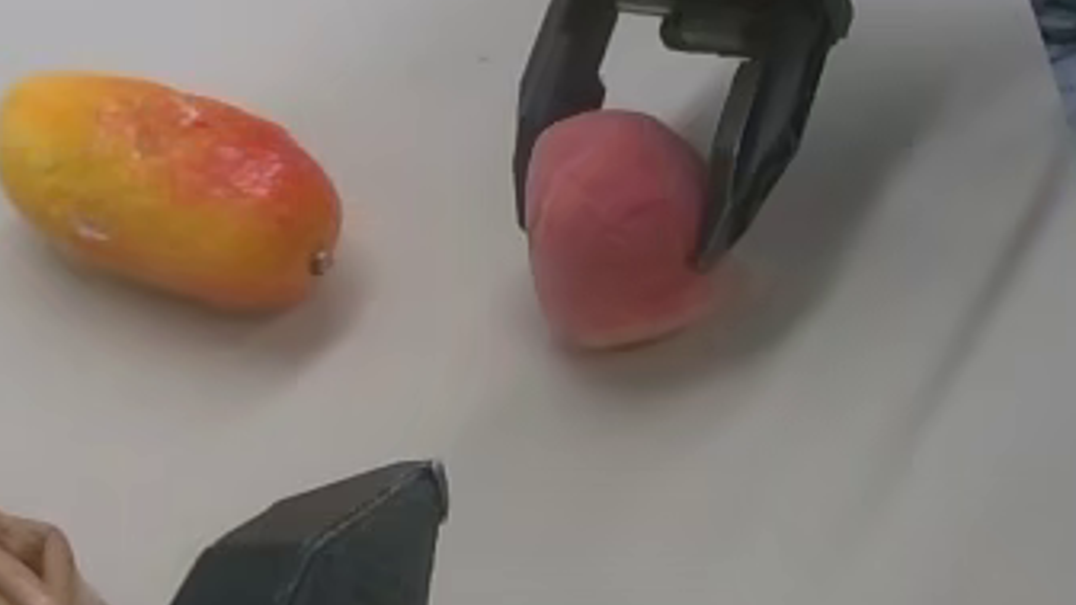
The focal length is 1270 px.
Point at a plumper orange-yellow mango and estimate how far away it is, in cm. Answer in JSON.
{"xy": [164, 187], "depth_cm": 32.4}
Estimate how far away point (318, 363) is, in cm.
32.8
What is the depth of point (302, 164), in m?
0.335
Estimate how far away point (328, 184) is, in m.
0.341
